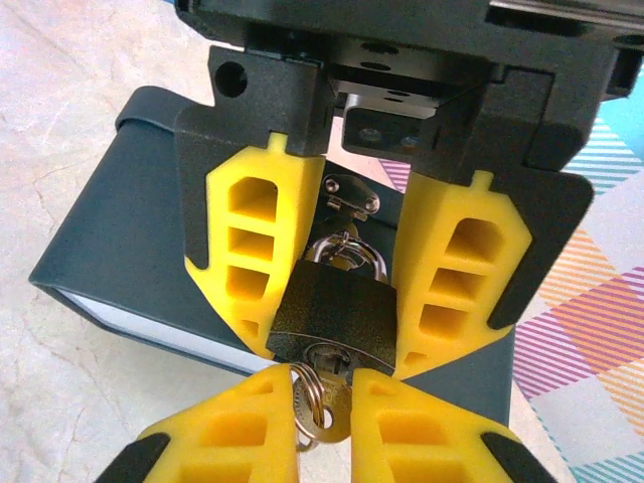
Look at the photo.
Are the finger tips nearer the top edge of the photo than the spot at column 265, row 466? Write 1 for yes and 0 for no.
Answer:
1
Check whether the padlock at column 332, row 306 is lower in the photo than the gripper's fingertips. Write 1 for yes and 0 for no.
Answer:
0
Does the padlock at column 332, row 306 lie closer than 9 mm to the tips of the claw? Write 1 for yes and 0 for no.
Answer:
0
